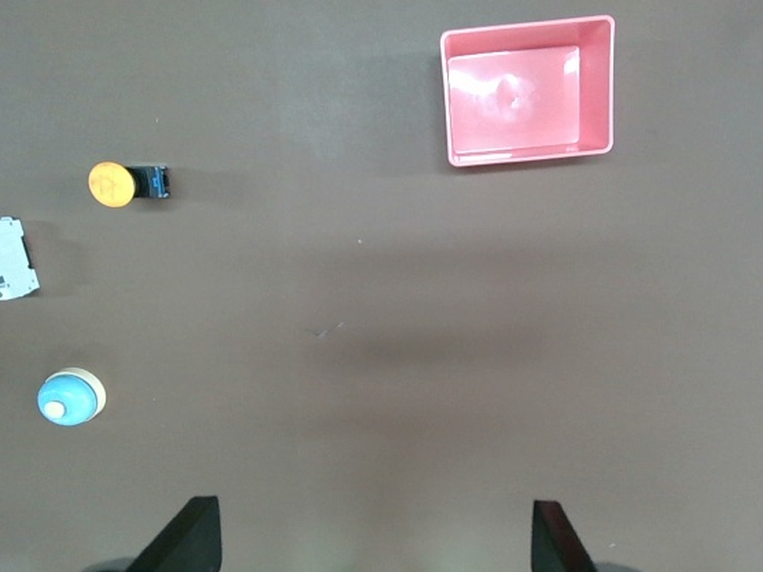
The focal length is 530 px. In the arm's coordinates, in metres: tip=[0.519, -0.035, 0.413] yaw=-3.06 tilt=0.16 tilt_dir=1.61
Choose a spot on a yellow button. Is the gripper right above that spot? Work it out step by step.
Yellow button: pixel (113, 184)
Going straight down, the gripper lands at: (404, 269)
Error right in the image ~ -0.252 m
Error up in the image ~ 0.094 m
Image right, in the arm's axes = (cos(yaw), sin(yaw)) = (cos(-3.06), sin(-3.06)) = (-0.997, -0.082)
Image up, in the arm's axes = (-sin(yaw), cos(yaw)) = (0.082, -0.997)
Move = error right * image right + error up * image up = -0.252 * (-0.997, -0.082) + 0.094 * (0.082, -0.997) = (0.259, -0.073) m
New position = tip + move = (0.519, -0.035) + (0.259, -0.073) = (0.778, -0.108) m
Distance to move = sqrt(0.259**2 + (-0.073)**2) = 0.269 m
Lined up (within 0.02 m)? 0.269 >= 0.02, so no
